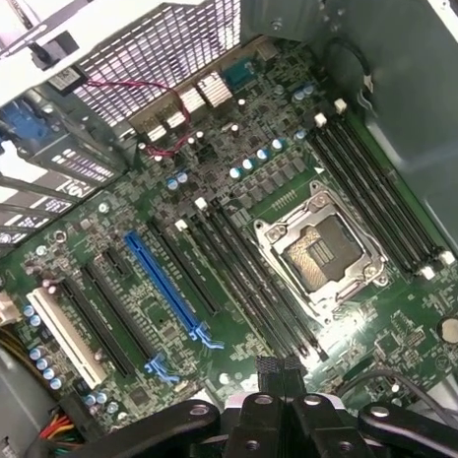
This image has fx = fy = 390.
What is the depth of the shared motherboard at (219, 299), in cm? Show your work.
True size: about 30.9 cm
Edge pixels: (80, 396), (396, 176)
Apparent size = sqrt((396 - 80)^2 + (396 - 176)^2) = 385 px
Depth = focal length * true size / apparent size = 390 * 30.9 / 385 = 31.3 cm
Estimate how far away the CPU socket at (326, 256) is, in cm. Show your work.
True size: about 8.3 cm
Edge pixels: (294, 209), (352, 295)
Apparent size = sqrt((352 - 294)^2 + (295 - 209)^2) = 104 px
Depth = focal length * true size / apparent size = 390 * 8.3 / 104 = 31.1 cm
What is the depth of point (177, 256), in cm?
30.2
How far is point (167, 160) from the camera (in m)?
0.31
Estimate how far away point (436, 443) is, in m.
0.08
